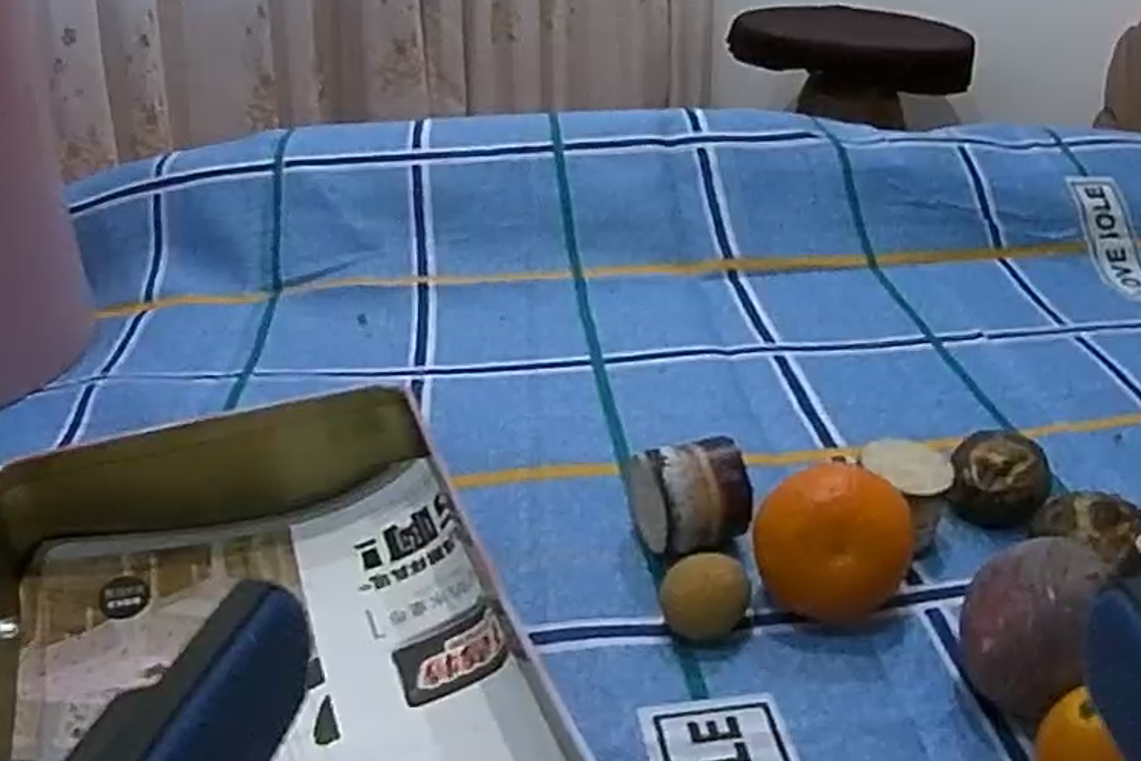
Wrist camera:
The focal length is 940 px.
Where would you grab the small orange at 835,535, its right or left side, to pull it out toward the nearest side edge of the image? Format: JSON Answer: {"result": "right"}
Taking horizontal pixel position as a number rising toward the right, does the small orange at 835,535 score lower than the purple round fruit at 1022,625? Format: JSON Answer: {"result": "yes"}
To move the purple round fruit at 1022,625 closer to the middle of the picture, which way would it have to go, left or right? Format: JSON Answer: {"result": "left"}
